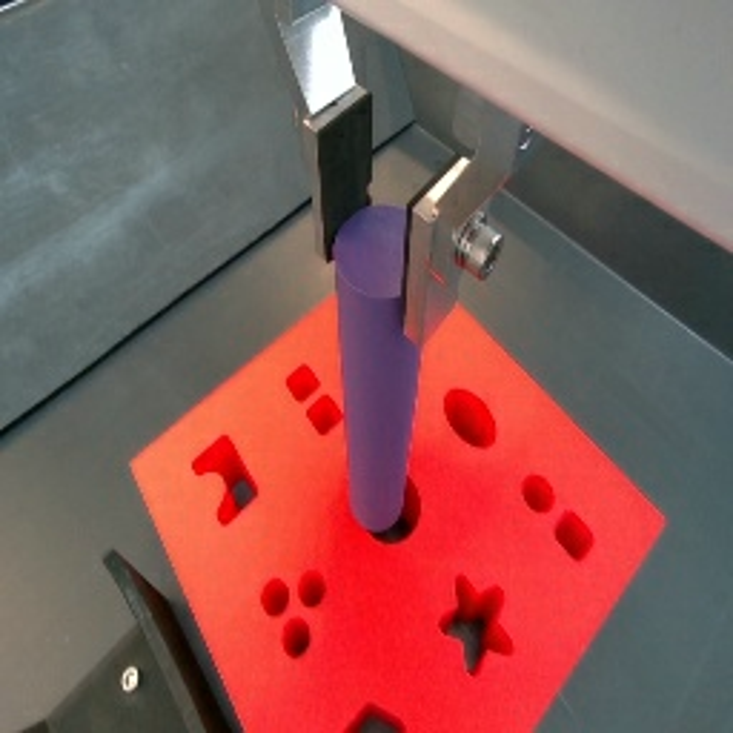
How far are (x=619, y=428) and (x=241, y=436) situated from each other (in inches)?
10.97

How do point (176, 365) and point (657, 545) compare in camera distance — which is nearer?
point (657, 545)

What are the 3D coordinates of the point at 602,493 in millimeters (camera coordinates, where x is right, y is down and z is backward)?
(145, 57, -263)

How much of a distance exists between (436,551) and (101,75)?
0.394 m

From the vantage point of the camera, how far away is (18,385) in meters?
0.352

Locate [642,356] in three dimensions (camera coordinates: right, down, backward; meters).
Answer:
(0.235, -0.006, -0.366)

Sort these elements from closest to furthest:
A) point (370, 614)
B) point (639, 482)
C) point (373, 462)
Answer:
point (373, 462), point (370, 614), point (639, 482)

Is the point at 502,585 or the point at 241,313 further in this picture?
the point at 241,313

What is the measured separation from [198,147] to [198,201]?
0.038 meters

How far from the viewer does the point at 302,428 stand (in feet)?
0.946

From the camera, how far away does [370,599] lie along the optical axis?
9.46 inches

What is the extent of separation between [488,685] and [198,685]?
6.07 inches

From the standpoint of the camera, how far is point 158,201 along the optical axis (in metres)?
0.397

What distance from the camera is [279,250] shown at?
17.00 inches

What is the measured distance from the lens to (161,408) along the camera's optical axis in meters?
0.356

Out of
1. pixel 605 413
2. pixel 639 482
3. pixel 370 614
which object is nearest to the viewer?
pixel 370 614

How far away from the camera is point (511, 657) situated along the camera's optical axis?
225 millimetres

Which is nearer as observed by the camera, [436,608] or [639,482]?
[436,608]

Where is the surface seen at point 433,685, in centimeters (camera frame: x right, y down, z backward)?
(3.8, 11.9, -22.1)

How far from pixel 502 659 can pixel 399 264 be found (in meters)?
0.170

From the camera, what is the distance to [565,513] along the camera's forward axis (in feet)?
0.852

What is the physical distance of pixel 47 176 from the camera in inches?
14.21

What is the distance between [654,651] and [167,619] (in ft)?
0.960
